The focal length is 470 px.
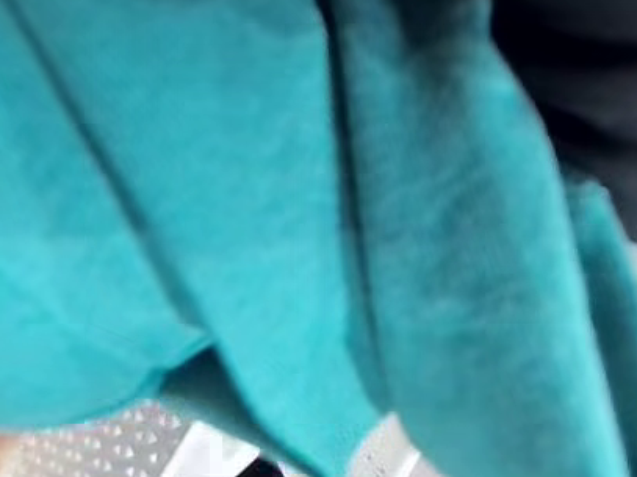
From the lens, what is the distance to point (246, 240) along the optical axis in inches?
2.77

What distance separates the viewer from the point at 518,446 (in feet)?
0.23

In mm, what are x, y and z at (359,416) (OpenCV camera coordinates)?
(8, 32, 86)

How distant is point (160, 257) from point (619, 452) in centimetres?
7.1

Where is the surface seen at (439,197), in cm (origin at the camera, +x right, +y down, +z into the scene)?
(1.5, -0.5, 5.9)

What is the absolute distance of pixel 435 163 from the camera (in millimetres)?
58

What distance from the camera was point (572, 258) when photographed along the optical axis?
0.06 m

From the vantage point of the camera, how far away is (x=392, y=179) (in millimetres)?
61

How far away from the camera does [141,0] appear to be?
0.194 ft

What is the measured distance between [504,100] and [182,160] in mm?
43

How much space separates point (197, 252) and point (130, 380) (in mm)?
26

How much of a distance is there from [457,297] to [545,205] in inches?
0.66

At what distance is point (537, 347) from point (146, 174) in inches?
2.22

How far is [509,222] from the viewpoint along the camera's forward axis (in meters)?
0.06

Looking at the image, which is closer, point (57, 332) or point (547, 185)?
point (547, 185)

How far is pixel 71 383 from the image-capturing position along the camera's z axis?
84 millimetres

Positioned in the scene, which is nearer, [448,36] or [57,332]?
[448,36]

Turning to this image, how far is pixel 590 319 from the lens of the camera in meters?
0.07

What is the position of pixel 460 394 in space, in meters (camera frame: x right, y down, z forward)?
(0.022, 0.024, 0.070)

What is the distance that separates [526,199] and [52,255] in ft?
0.21
